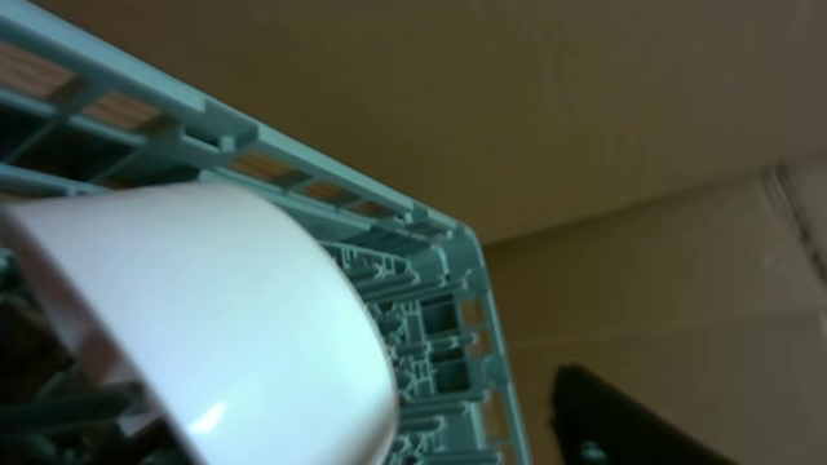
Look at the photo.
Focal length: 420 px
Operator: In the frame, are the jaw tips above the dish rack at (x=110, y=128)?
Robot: No.
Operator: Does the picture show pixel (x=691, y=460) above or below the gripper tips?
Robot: Below.
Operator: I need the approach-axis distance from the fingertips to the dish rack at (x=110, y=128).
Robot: About 4 inches.
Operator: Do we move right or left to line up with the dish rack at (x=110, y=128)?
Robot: Left.
